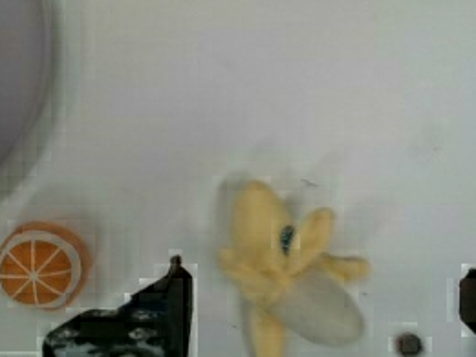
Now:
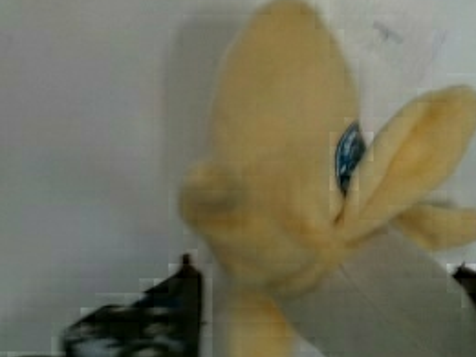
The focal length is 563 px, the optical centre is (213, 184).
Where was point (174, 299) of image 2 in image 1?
on the gripper
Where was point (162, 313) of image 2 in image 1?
on the gripper
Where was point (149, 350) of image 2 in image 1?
on the gripper
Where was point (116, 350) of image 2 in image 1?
on the gripper
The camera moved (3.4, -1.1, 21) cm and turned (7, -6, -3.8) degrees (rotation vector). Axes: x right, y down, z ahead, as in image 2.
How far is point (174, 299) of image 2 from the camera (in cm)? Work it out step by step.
Same point in image 1: it moves with the camera, so can't triangulate
Estimated depth ≈ 13.4 cm
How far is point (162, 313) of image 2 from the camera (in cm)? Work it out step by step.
Same point in image 1: it moves with the camera, so can't triangulate
Estimated depth ≈ 12.8 cm
